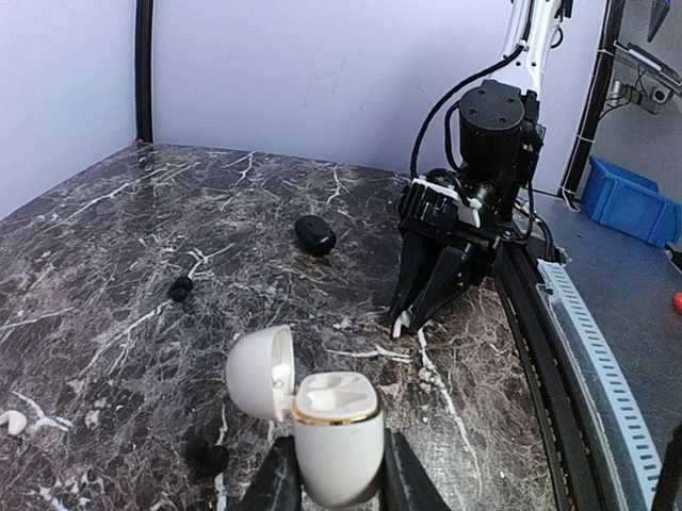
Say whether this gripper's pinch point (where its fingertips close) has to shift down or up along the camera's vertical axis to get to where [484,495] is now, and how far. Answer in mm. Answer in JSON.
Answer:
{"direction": "down", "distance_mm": 103}

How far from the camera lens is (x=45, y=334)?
0.253 metres

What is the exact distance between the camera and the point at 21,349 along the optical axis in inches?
9.15

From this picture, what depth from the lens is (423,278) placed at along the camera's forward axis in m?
0.322

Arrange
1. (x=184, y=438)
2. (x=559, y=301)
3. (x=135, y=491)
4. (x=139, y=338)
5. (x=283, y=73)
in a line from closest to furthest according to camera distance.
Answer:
(x=135, y=491) < (x=184, y=438) < (x=139, y=338) < (x=559, y=301) < (x=283, y=73)

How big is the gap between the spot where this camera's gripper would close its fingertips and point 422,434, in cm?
16.9

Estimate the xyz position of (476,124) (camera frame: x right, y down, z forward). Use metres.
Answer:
(0.118, -0.109, 0.271)

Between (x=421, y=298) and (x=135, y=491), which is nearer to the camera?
(x=135, y=491)

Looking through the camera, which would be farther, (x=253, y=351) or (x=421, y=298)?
(x=421, y=298)

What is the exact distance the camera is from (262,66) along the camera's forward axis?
0.697 meters

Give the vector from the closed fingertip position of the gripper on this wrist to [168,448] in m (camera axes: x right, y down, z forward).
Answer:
(-0.048, -0.001, -0.007)

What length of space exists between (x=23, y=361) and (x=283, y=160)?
22.37 inches

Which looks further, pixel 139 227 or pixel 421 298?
pixel 139 227

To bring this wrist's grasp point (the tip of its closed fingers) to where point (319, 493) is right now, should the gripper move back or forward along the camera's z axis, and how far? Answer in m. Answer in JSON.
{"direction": "back", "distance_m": 0.020}

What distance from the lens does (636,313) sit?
0.372 m

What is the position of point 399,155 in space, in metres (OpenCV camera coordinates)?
(0.143, -0.217, 0.756)

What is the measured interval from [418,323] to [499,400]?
98 millimetres

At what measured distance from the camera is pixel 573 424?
0.237 metres

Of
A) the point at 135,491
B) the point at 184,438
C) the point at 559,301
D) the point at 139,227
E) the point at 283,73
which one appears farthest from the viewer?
the point at 283,73

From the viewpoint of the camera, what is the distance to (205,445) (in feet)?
0.663

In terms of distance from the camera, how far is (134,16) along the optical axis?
624 millimetres

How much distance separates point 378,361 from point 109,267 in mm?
295

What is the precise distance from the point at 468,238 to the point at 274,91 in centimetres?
59.4

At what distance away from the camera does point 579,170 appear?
681 mm

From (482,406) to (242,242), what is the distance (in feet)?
1.010

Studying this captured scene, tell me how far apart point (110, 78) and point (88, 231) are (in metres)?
0.445

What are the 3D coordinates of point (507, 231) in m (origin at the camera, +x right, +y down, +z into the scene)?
(0.262, -0.038, 0.503)
